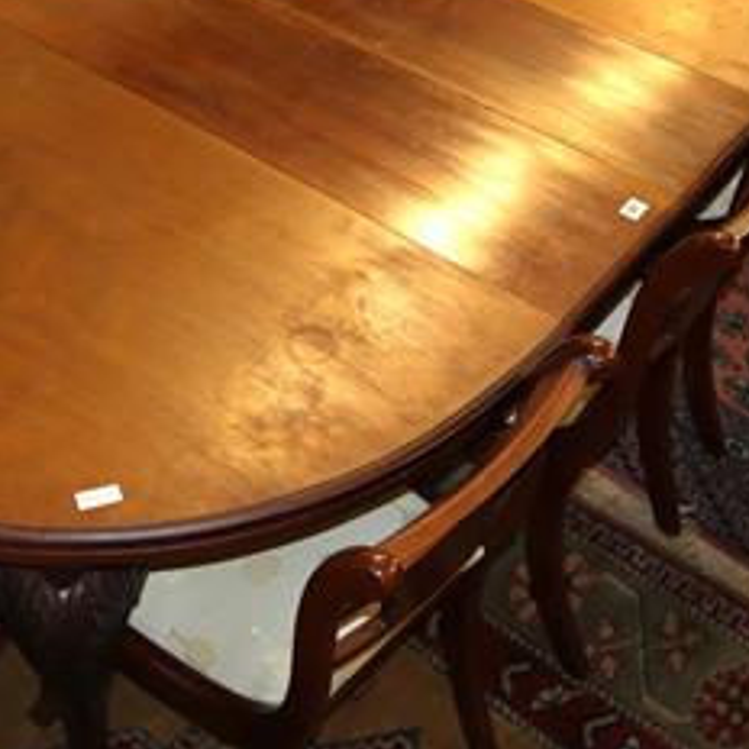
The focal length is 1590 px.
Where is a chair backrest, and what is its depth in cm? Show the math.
Location: (437, 534)
Edge pixels: (285, 705), (608, 347)
Span in the image = sqrt((608 - 285)**2 + (705 - 347)**2) = 482 px
Actual span ~ 48.9 cm
Depth = focal length * actual span / span in the image = 1590 * 48.9 / 482 = 161.3 cm
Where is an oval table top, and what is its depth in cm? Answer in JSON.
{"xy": [237, 179], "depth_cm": 193.7}
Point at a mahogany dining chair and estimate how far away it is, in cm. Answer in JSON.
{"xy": [656, 356], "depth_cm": 201.6}
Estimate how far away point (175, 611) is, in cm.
184.3
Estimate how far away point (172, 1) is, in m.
2.227
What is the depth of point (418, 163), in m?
1.951
